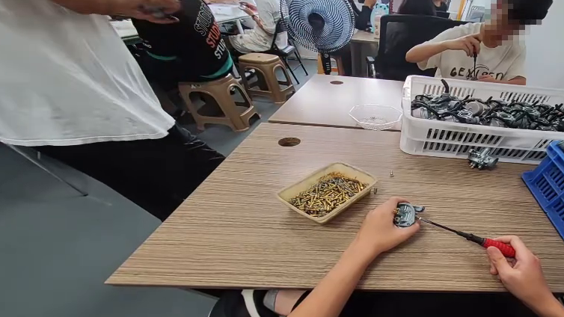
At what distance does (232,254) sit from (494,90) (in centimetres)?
102.3

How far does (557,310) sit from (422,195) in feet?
1.150

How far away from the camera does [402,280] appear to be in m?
0.312

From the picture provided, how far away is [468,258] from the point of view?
0.301 m

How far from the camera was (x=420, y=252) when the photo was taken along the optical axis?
339 millimetres

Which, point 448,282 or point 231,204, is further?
point 231,204

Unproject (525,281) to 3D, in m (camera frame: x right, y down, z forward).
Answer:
(0.317, 0.225, 0.204)

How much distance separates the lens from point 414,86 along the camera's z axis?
783 millimetres

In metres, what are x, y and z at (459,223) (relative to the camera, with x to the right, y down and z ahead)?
(0.327, 0.164, 0.368)

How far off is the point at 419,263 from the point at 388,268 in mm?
54

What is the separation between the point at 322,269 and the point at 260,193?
0.266 m

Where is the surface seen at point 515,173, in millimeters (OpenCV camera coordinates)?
(602, 34, 466)

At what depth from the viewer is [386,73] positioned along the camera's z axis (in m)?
1.700

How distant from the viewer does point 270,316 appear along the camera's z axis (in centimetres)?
46.8

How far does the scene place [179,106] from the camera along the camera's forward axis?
2.554m

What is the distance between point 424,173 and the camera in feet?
1.845

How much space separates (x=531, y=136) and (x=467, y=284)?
49.3cm

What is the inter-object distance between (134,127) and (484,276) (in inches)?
39.02

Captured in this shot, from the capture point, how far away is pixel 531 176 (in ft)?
1.287
